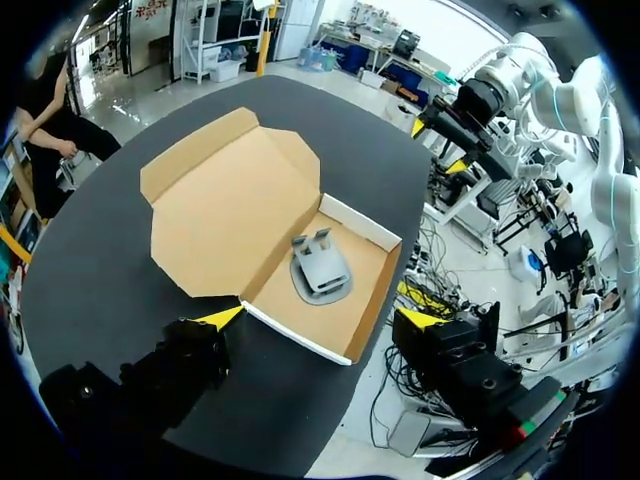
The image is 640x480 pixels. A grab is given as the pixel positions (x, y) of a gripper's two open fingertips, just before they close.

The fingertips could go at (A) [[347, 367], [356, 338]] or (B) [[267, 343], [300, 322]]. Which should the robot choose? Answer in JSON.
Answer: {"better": "B", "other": "off_balance"}

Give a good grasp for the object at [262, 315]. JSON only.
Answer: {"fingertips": [[286, 347], [298, 327]]}

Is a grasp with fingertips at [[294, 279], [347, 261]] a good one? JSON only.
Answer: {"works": true}

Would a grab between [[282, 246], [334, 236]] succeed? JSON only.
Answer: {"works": false, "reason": "blocked"}

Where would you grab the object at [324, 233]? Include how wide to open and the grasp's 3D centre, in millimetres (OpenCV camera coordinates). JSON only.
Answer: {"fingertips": [[296, 284], [348, 262]], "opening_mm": 83, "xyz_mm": [3, 53, 284]}

